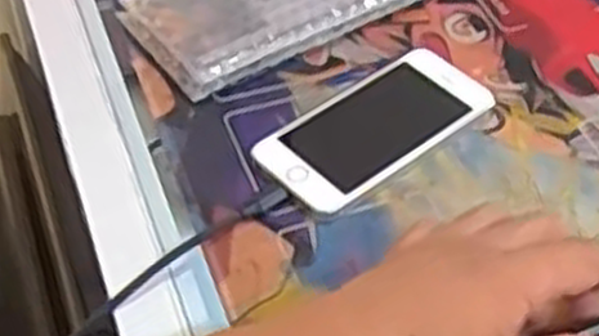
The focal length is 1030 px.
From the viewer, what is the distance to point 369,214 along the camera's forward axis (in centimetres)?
48.4

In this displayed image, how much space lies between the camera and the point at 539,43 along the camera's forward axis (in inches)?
22.47

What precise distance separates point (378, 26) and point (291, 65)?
5.8cm

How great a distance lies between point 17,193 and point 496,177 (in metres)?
0.845

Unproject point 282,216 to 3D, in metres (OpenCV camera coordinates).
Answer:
(-0.007, 0.022, 0.480)

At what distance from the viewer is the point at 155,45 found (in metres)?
0.553

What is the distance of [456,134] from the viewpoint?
0.514 metres

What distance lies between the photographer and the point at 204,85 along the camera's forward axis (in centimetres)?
52.9

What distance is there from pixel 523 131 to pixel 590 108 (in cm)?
4.2

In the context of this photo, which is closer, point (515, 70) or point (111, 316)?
point (111, 316)

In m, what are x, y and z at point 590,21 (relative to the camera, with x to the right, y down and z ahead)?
(0.168, -0.085, 0.585)

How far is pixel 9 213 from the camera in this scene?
1236mm

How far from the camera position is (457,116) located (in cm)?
51.9

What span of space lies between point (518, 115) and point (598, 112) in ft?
0.140

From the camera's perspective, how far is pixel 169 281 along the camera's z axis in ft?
1.514

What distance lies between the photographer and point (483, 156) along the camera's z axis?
0.511 metres

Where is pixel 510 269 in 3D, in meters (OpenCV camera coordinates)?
(0.077, 0.037, 0.376)

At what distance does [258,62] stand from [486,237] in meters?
0.186

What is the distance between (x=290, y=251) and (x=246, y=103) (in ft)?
0.330
